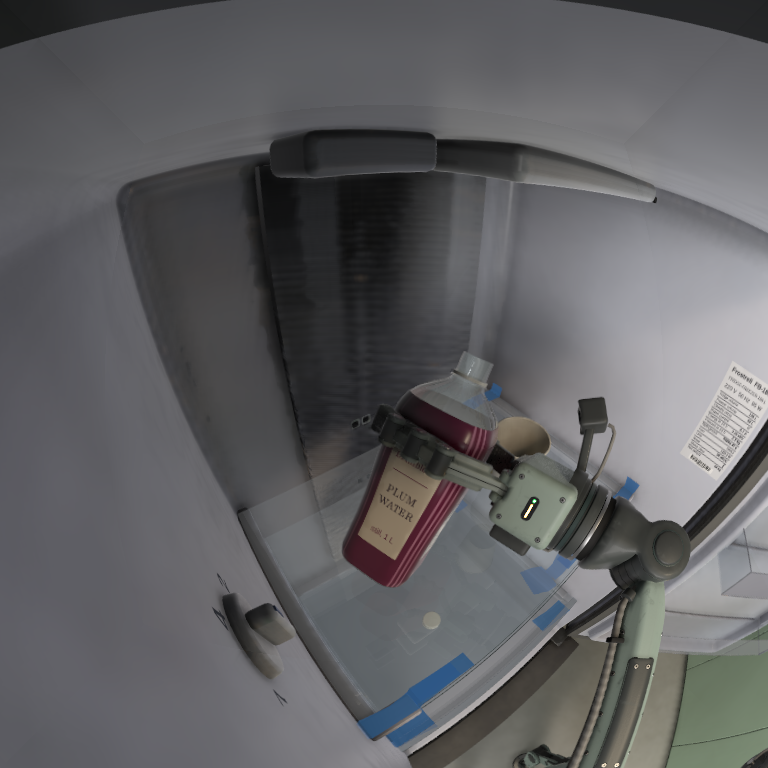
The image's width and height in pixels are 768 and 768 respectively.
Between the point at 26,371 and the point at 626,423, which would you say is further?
the point at 626,423

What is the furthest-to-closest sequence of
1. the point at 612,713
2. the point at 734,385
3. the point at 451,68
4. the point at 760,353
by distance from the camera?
the point at 734,385 → the point at 760,353 → the point at 612,713 → the point at 451,68

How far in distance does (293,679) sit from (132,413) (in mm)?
152

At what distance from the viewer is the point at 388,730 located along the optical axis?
0.218 meters

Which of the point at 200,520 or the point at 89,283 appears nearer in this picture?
the point at 89,283

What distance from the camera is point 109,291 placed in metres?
0.123

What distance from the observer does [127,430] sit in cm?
9.4

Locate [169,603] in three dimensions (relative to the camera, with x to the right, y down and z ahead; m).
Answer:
(-0.049, 0.051, 0.061)

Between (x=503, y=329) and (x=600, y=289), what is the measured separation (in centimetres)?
19.0

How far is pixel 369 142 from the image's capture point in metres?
0.095

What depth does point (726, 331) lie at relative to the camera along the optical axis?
0.255 m

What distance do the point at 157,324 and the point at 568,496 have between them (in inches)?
13.84

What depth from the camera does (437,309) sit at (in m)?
0.453

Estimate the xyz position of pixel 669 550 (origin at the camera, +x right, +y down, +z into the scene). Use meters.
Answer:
(0.196, 0.114, 0.169)

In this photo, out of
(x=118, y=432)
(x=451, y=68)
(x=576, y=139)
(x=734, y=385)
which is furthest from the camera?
(x=734, y=385)

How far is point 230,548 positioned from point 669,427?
497 mm

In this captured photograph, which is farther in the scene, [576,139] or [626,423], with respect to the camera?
[626,423]

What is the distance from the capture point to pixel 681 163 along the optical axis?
0.045 meters

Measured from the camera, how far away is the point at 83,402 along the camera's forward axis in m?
0.062

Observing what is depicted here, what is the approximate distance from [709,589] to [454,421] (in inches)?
27.65

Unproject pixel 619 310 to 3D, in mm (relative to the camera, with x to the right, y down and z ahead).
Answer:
(294, -92, 369)

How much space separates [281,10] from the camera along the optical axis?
0.010 metres
